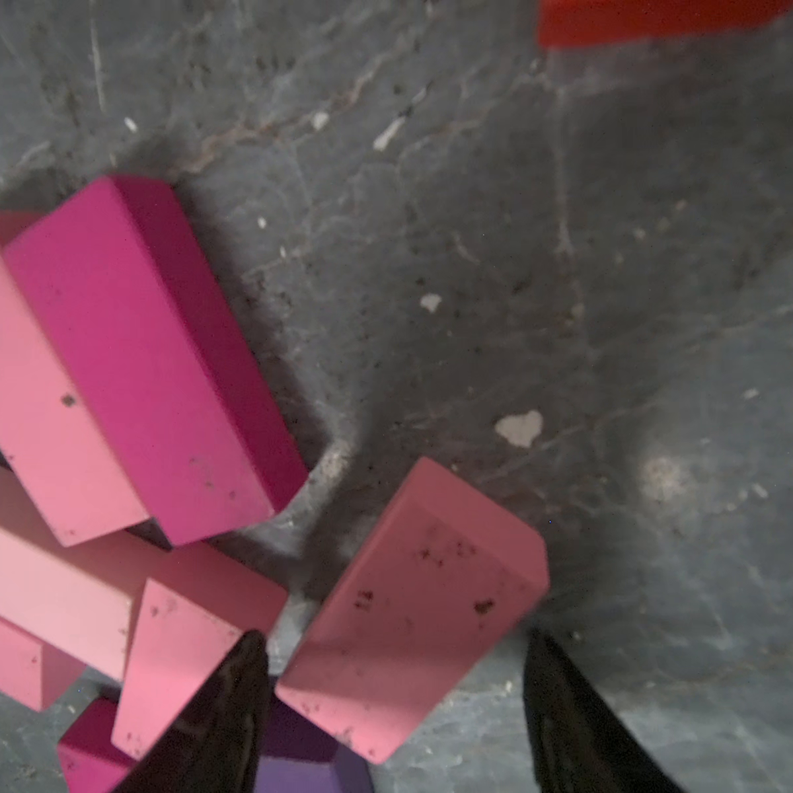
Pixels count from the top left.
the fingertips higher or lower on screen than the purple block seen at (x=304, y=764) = higher
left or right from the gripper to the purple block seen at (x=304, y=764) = left
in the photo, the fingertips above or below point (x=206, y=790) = above
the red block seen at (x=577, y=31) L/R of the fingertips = right
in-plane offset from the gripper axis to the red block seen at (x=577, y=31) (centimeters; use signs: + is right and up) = (2.2, 10.2)
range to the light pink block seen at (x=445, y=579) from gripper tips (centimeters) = 2.6
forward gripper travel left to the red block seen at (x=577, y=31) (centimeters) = 0.9
